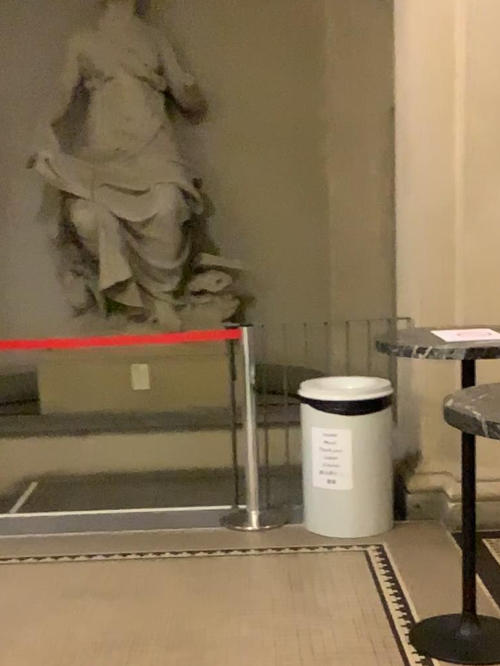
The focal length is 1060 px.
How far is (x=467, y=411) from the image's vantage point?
7.39 feet

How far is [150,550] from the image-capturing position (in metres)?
4.92

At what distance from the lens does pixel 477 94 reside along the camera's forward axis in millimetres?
4931

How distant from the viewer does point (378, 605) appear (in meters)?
4.12

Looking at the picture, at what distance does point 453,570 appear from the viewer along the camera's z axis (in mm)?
4463

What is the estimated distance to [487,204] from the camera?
16.5 ft

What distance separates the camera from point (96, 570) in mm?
4683
